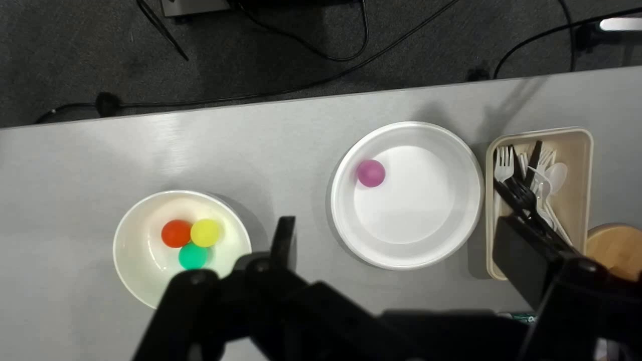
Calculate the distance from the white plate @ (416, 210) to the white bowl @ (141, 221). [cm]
roughly 39.7cm
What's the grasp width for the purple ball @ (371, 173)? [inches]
roughly 1.6in
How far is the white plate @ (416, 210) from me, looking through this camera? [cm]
roughly 56.6cm
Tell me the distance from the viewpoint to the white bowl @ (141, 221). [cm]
roughly 50.1cm
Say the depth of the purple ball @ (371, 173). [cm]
roughly 51.4cm
